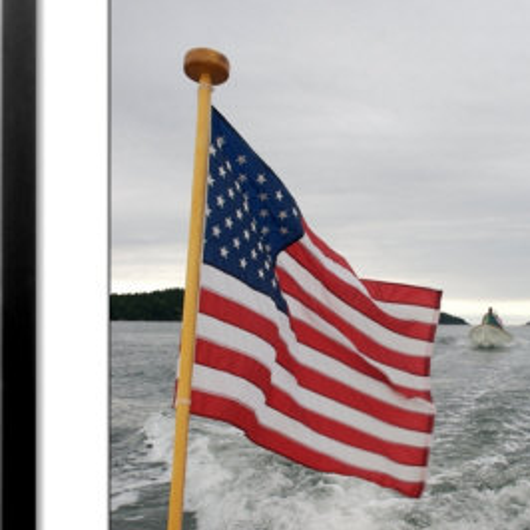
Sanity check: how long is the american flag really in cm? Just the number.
72
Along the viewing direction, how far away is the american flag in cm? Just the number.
133
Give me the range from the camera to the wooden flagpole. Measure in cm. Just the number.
123
